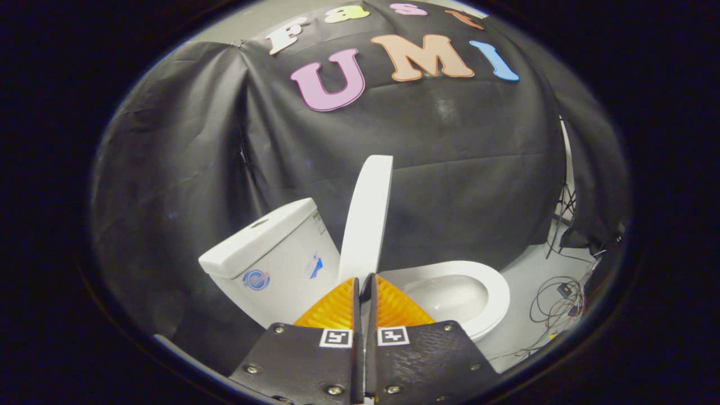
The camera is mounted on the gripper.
Input: Find the distance between pixel (290,193) and the camera. Answer in cm. Just the number.
Output: 79.0
Input: Pixel (263,288) vs pixel (408,116): is the first one farther from the camera?
Output: Nope
Input: Guess how far pixel (220,230) is from the lens. Answer in cm. Just the number.
Output: 49.7
Input: is pixel (416,100) further away than 100 cm from cam
Output: Nope
Input: Can you tell me which is farther away, pixel (403,252) or pixel (448,189)?
Output: pixel (403,252)
